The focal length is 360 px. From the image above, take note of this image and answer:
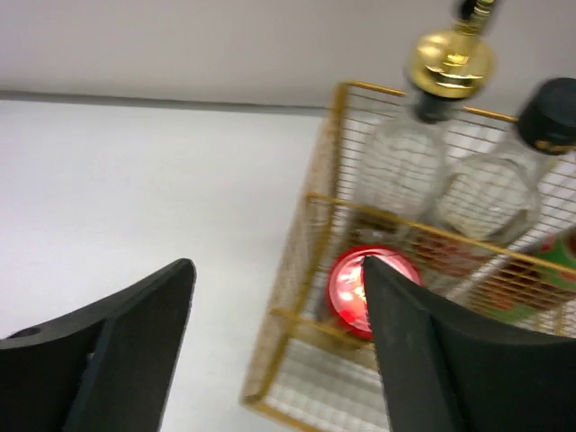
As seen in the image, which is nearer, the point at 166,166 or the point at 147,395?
the point at 147,395

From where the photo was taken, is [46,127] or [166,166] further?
[46,127]

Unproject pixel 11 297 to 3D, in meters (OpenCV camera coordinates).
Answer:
(-0.350, 0.099, 0.442)

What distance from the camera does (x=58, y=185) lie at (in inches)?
19.95

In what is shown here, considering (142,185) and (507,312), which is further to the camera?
(142,185)

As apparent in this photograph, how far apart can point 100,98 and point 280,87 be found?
297 millimetres

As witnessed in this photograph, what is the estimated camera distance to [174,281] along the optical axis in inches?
4.94

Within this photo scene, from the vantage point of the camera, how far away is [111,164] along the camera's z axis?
51.6 centimetres

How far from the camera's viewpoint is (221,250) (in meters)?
0.446

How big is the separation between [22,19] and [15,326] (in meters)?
0.406

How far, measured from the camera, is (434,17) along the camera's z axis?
40.5cm

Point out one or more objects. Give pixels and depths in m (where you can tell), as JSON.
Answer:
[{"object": "gold wire basket", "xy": [405, 220]}, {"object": "red-lidded jar", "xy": [346, 288], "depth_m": 0.242}]

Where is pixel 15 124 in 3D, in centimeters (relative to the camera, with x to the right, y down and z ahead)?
(-43.9, -15.1, 56.3)

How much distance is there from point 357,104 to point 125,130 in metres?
0.354

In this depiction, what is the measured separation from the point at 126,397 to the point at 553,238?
10.57 inches

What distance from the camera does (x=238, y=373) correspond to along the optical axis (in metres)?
0.384

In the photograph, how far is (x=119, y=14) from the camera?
0.453 meters

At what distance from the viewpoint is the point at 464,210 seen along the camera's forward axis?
0.722ft
